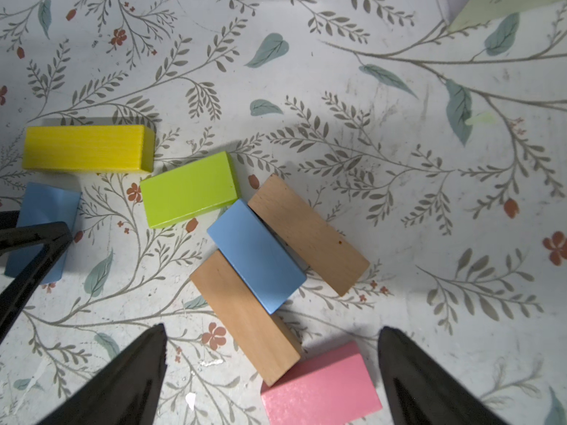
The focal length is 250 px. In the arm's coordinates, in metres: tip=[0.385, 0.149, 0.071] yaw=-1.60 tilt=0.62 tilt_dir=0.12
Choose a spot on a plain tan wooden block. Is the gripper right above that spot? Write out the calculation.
Plain tan wooden block: pixel (245, 317)
Where the gripper would land: (287, 302)
Offset right in the image ≈ -0.024 m
Offset up in the image ≈ -0.006 m
Image right, in the arm's axes = (cos(yaw), sin(yaw)) = (cos(-1.60), sin(-1.60)) = (-0.029, -1.000)
Image up, in the arm's axes = (-sin(yaw), cos(yaw)) = (1.000, -0.029)
Move = offset right · image right + offset up · image up = -0.024 · (-0.029, -1.000) + (-0.006) · (1.000, -0.029) = (-0.005, 0.024) m
Target = tip + move = (0.385, 0.149) + (-0.005, 0.024) = (0.380, 0.173) m
Length of the move = √((-0.005)² + 0.024²) = 0.025 m
Lined up (within 0.02 m)? 0.025 ≥ 0.02, so no
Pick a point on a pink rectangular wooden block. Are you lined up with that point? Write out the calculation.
Pink rectangular wooden block: pixel (320, 385)
Where the gripper would land: (287, 302)
Offset right in the image ≈ 0.019 m
Offset up in the image ≈ -0.038 m
Image right, in the arm's axes = (cos(yaw), sin(yaw)) = (cos(-1.60), sin(-1.60)) = (-0.029, -1.000)
Image up, in the arm's axes = (-sin(yaw), cos(yaw)) = (1.000, -0.029)
Move = offset right · image right + offset up · image up = 0.019 · (-0.029, -1.000) + (-0.038) · (1.000, -0.029) = (-0.039, -0.018) m
Target = tip + move = (0.385, 0.149) + (-0.039, -0.018) = (0.346, 0.131) m
Length of the move = √((-0.039)² + (-0.018)²) = 0.043 m
Lined up (within 0.02 m)? 0.043 ≥ 0.02, so no
